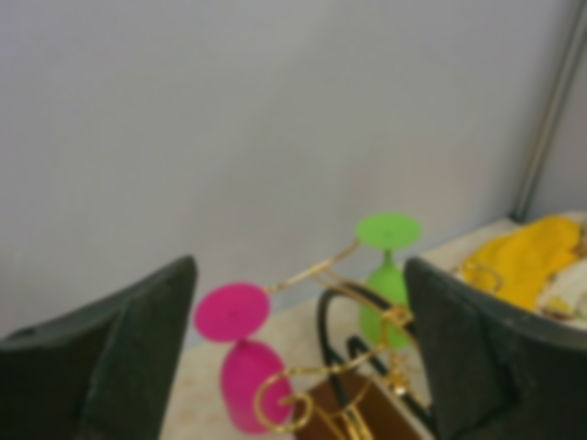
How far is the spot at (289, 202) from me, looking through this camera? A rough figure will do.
Approx. 595 millimetres

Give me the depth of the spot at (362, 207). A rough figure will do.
Approx. 668 millimetres

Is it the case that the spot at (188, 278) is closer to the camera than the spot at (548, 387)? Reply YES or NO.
NO

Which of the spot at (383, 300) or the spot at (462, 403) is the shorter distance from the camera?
The spot at (462, 403)

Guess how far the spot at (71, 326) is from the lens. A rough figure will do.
Approx. 79 millimetres

